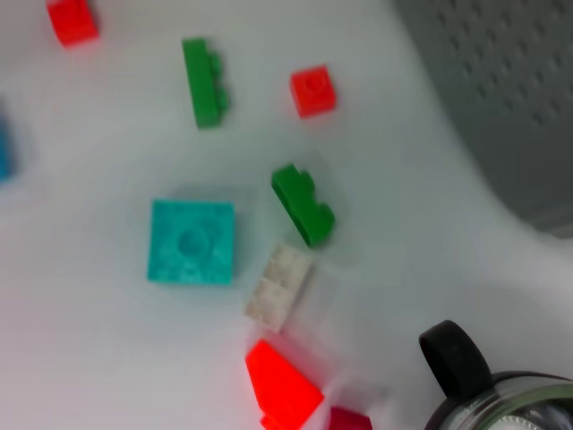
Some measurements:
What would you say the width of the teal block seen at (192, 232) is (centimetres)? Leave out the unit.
3.1
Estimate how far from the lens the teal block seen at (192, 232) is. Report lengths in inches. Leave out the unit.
8.3
